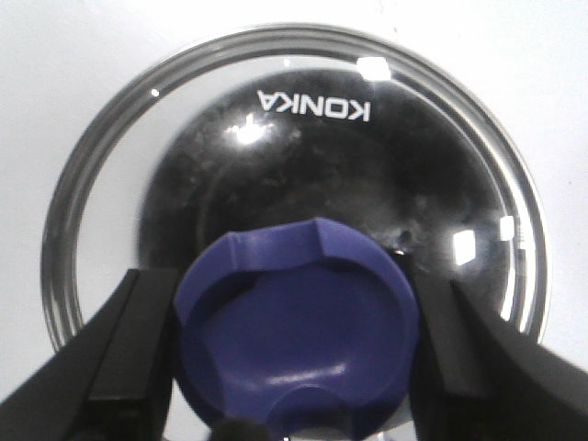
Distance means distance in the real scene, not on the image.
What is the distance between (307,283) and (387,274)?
0.02 metres

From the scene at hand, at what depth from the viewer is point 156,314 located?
91mm

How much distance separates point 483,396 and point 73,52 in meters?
0.30

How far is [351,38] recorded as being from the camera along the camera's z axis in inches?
7.68

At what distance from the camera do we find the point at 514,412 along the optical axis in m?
0.07

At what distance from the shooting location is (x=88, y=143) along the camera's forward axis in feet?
0.65

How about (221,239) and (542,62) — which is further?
(542,62)

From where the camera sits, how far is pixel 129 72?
29.0cm

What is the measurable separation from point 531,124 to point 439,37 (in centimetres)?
7.9

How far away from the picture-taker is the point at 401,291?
0.308ft

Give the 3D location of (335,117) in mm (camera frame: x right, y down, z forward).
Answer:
(18, -37, 201)

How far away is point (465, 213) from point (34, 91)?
270 millimetres

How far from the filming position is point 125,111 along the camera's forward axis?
0.649 ft

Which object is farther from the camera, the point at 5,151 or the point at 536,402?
the point at 5,151

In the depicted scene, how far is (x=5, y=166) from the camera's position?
0.29m

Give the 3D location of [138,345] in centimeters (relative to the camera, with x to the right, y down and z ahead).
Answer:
(-2.8, 2.7, 8.2)

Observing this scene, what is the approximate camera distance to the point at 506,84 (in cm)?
28.4

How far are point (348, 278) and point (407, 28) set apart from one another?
0.767ft

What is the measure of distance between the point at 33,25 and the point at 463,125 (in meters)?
0.27

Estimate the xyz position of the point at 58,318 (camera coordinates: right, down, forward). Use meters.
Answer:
(-0.104, 0.052, 0.200)

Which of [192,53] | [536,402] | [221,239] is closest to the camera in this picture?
[536,402]

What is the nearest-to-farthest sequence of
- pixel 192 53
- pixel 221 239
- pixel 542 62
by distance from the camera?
pixel 221 239, pixel 192 53, pixel 542 62

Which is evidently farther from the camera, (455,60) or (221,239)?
(455,60)
